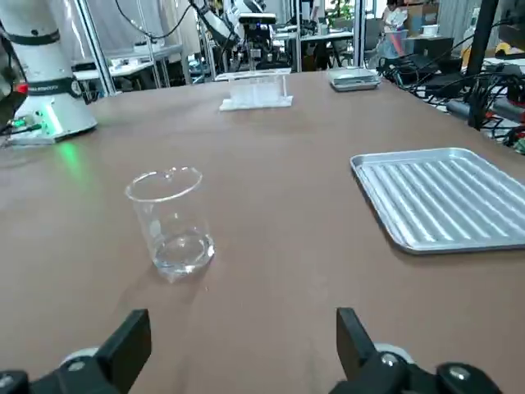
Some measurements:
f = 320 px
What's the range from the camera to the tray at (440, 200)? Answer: Approximately 41.7 cm.
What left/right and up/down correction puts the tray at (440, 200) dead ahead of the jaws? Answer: Approximately 24.0 cm to the right and 2.1 cm up.
